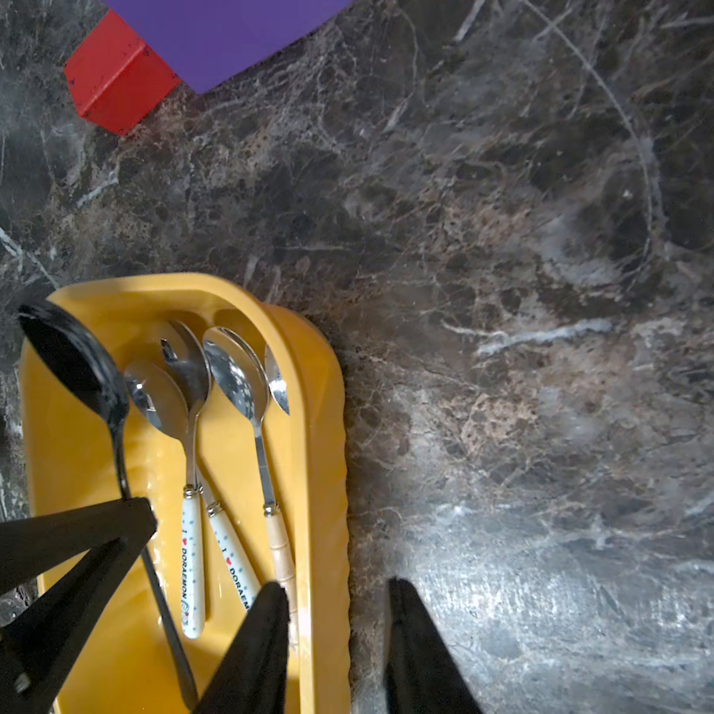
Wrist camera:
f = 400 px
**Question:** What planar nudge makes the fingers point straight at the beige-handled spoon @ 235,365, in metres? Positive means left and down.
**Answer:** (0.048, -0.001)

**Question:** How far must you still advance to be level with the beige-handled spoon @ 235,365, in metres?
**Answer:** 0.111

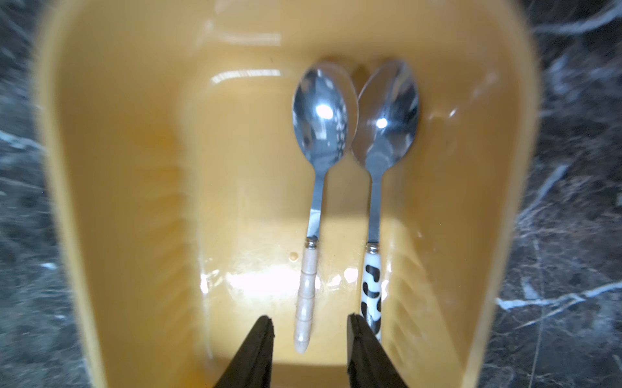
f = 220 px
**Question:** What planar nudge makes the fingers point straight at the spoon @ 325,111, in metres? Positive means left and down.
**Answer:** (-0.007, -0.076)

**Question:** How far must you still advance to be level with the spoon @ 325,111, in metres?
**Answer:** 0.050

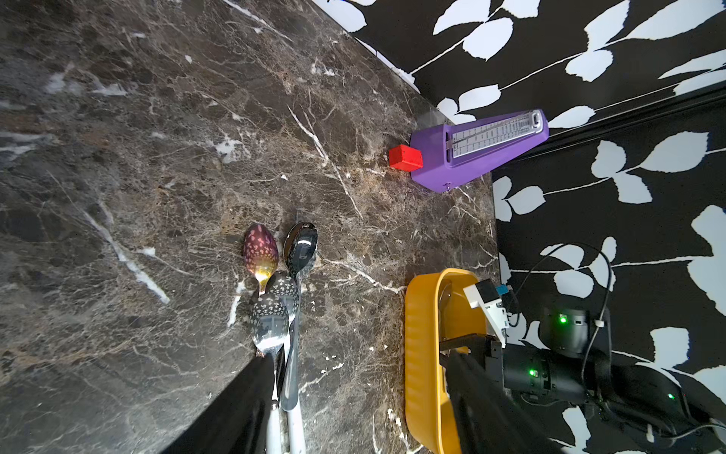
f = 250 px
**Question:** How far must you still advance to be level with the small red block @ 404,156, in metres?
**Answer:** 0.355

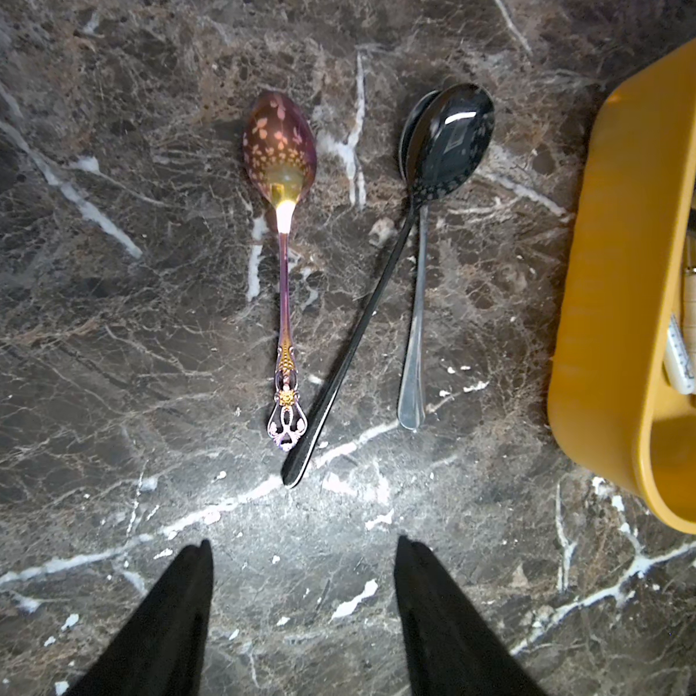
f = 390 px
**Question:** How far must you still advance to be level with the black spoon @ 452,134, in metres?
**Answer:** 0.147

